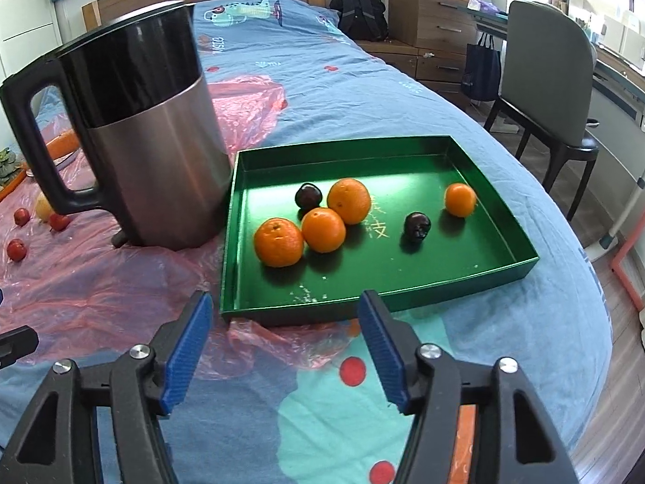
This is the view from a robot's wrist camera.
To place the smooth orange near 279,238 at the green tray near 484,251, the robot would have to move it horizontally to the right in the image.
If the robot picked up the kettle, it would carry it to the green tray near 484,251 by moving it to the right in the frame.
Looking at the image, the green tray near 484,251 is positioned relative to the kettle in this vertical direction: down.
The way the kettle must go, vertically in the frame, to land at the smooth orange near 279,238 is down.
